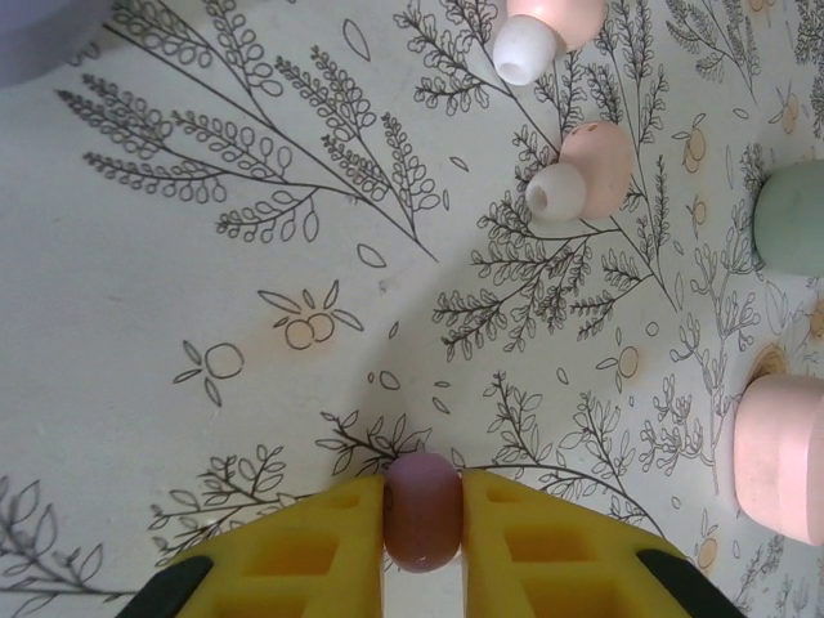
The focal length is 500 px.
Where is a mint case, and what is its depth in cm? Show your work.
Pixel: (792, 215)
Edge pixels: (787, 166), (787, 273)
Apparent span = 273 - 166 = 107 px
Actual span ~ 3.6 cm
Distance = focal length * actual span / apparent span = 500 * 3.6 / 107 = 16.8 cm
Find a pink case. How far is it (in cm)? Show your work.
Pixel: (780, 452)
Edge pixels: (778, 375), (778, 532)
Apparent span = 532 - 375 = 157 px
Actual span ~ 5.5 cm
Distance = focal length * actual span / apparent span = 500 * 5.5 / 157 = 17.5 cm
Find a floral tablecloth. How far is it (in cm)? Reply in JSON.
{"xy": [193, 259], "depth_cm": 7.4}
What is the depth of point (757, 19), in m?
0.16
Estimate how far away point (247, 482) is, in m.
0.08
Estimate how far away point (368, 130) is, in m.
0.09
